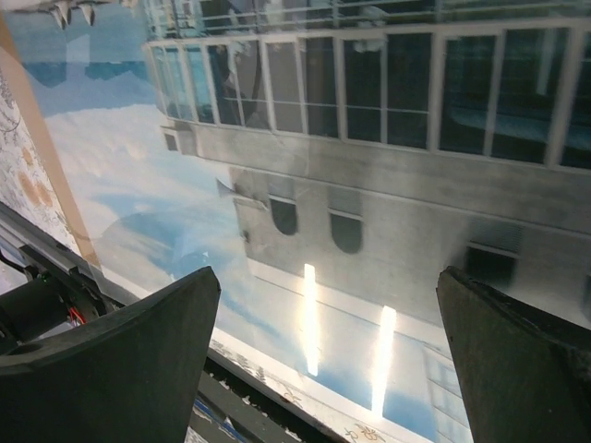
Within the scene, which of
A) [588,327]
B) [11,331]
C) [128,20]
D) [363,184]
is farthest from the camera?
[11,331]

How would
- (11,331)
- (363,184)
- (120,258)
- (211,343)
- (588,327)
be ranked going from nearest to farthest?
(588,327) < (363,184) < (211,343) < (120,258) < (11,331)

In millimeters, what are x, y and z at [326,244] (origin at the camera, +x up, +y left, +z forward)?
(-10, -14, 181)

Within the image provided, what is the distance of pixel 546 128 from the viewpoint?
105 mm

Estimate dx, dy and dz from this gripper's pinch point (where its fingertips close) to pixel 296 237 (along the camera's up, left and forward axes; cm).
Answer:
(1.2, 1.1, 4.4)

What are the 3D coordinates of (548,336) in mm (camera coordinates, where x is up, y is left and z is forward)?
(-23, -51, 75)

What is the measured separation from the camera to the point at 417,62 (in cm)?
12.1

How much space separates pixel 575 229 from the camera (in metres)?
0.11

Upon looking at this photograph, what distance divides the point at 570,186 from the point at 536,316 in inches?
1.67

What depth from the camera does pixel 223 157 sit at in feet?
0.67

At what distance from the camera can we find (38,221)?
474 millimetres

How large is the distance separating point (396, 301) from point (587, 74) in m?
0.11

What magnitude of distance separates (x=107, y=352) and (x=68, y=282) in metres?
0.45

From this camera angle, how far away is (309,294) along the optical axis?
0.670ft

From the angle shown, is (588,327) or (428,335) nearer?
(588,327)

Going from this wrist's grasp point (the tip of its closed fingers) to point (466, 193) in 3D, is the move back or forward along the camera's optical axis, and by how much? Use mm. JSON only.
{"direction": "back", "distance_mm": 21}

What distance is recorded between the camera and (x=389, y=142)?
0.457 feet

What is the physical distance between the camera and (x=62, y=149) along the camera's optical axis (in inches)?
13.17

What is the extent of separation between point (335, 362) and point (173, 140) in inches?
5.92

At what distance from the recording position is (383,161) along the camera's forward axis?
0.14 meters

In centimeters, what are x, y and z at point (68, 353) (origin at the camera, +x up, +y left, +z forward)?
(-2.3, 4.0, 7.4)

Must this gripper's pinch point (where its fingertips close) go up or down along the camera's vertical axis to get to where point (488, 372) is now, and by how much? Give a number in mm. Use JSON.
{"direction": "down", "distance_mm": 19}

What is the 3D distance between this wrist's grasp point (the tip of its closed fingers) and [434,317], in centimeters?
4.9

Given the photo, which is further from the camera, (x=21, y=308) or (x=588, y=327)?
(x=21, y=308)

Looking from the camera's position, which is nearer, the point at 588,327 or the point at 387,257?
the point at 588,327

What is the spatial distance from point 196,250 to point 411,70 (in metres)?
0.18

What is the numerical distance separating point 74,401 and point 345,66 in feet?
0.40
